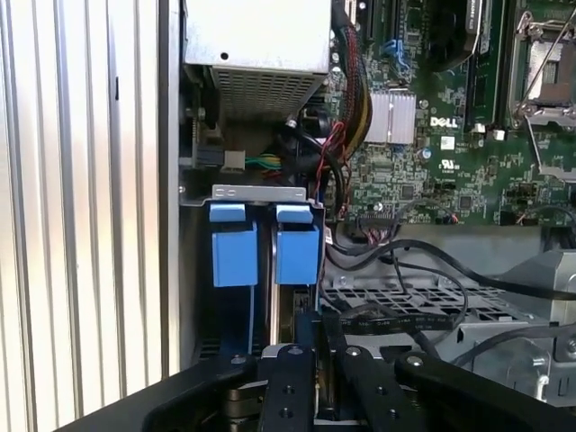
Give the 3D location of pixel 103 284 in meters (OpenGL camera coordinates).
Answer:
(-0.161, -0.056, -0.311)

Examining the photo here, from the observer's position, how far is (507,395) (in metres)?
0.082

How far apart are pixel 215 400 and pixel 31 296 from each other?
0.290m

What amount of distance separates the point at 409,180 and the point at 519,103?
0.125 metres

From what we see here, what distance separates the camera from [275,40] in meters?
0.152

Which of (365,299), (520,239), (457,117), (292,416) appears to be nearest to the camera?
(292,416)

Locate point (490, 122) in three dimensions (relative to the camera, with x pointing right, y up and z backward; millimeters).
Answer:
(168, 81, -291)

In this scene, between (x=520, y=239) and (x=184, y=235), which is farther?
(x=520, y=239)

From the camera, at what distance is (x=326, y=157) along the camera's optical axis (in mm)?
239

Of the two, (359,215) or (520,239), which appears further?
(520,239)

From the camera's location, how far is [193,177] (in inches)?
7.18

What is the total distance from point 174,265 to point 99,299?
203mm

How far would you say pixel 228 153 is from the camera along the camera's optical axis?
0.213 metres

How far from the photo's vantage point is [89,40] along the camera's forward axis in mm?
290

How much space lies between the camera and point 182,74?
0.151 meters

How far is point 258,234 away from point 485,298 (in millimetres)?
233

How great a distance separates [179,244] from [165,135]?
46mm

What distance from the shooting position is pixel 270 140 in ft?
0.960

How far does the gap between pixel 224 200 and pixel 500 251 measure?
0.310m

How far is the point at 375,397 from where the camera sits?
81mm

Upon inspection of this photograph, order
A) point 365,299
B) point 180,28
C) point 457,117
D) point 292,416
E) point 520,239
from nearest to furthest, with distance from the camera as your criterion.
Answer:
point 292,416 → point 180,28 → point 365,299 → point 457,117 → point 520,239

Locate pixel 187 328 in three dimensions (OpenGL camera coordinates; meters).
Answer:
(-0.057, -0.061, -0.203)
